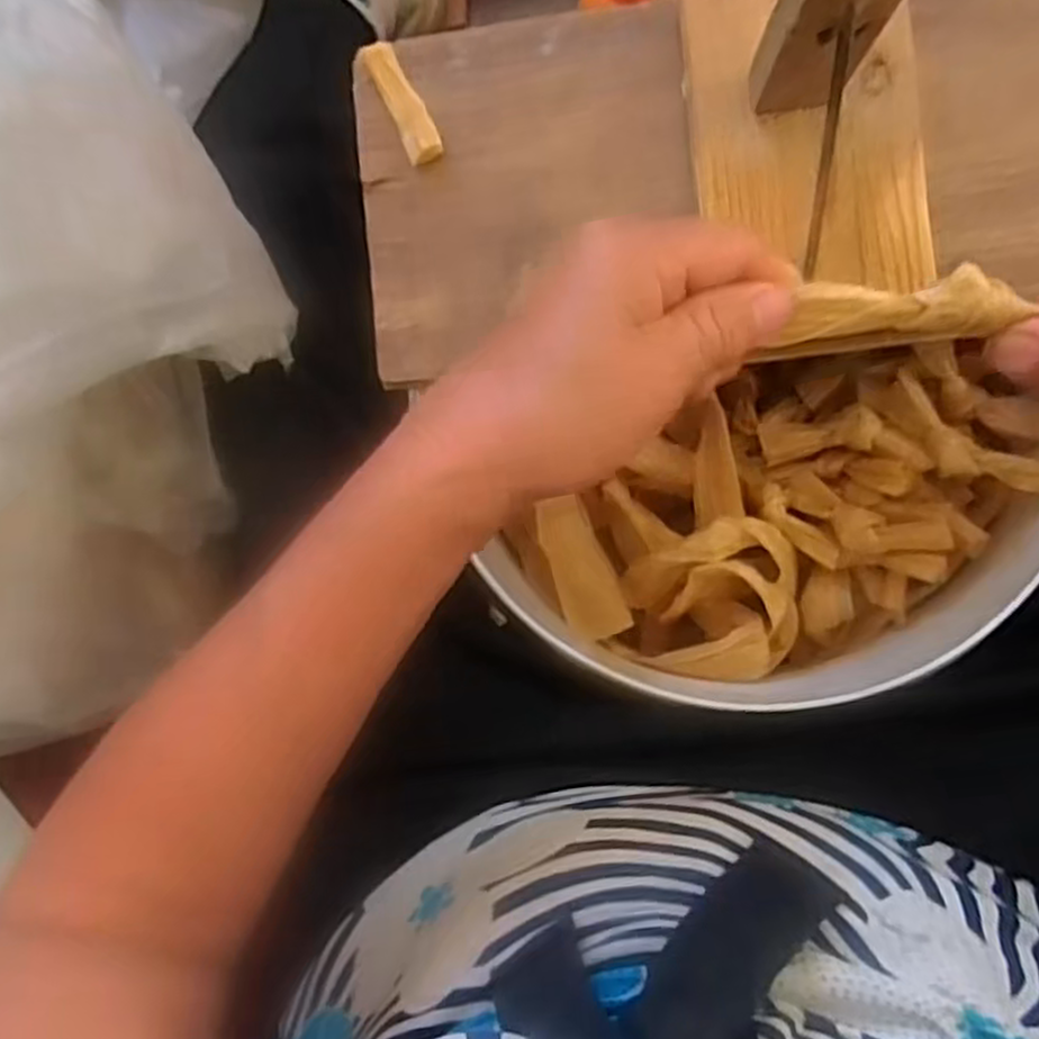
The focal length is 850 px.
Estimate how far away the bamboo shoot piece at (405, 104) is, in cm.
37.4
